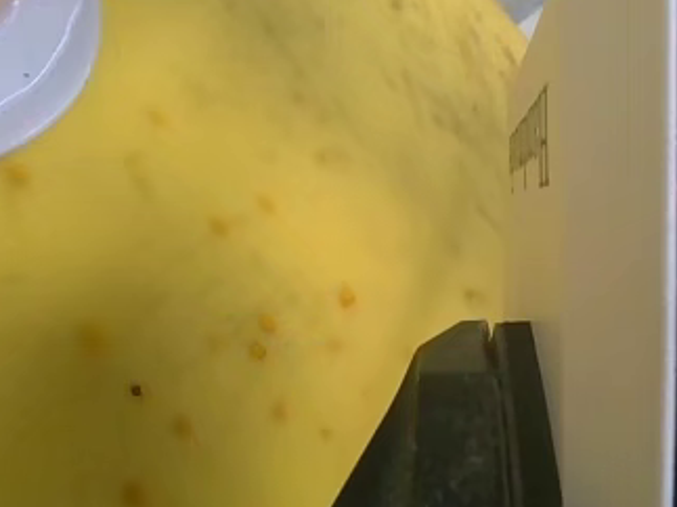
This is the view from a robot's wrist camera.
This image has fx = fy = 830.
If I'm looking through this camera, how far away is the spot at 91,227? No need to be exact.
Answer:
It's roughly 0.16 metres from the lens.
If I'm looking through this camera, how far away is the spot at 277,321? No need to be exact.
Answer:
It's roughly 0.19 metres from the lens.
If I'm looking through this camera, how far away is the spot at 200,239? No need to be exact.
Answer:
It's roughly 0.18 metres from the lens.
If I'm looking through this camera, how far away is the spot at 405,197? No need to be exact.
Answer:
It's roughly 0.26 metres from the lens.
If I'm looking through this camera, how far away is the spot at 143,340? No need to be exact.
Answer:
It's roughly 0.16 metres from the lens.
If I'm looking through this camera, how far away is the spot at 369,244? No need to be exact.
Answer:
It's roughly 0.23 metres from the lens.
